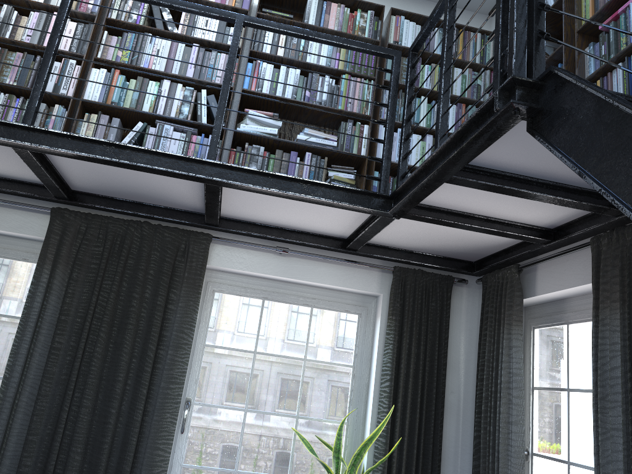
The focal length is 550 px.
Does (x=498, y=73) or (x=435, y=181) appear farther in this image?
(x=435, y=181)

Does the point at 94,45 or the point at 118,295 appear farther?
the point at 94,45

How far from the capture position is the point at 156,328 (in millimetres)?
3082

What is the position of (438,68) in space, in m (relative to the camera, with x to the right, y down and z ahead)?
(0.84, -1.01, 3.76)

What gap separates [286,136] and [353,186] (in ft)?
2.01

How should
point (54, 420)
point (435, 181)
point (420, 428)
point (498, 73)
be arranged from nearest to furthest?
point (498, 73)
point (435, 181)
point (54, 420)
point (420, 428)

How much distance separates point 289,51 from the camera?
360 cm

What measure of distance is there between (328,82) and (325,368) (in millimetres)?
1841

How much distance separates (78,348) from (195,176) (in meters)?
1.26

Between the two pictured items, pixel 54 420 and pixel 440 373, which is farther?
pixel 440 373

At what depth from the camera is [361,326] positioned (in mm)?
3560

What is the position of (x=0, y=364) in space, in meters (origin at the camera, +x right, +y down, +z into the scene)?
(-1.81, 0.86, 3.14)

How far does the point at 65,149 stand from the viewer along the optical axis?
8.01ft

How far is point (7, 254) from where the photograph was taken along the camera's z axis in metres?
3.28

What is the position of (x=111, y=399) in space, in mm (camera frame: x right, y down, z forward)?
(-1102, 994, 2944)

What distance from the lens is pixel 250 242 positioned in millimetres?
3455

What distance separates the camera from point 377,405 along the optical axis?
3.33m

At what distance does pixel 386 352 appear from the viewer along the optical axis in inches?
132

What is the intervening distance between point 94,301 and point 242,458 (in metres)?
1.27

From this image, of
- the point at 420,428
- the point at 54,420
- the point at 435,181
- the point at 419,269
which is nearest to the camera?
the point at 435,181

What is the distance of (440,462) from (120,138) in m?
2.72

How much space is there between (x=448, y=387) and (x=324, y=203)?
62.9 inches

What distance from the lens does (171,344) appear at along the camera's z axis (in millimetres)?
3082
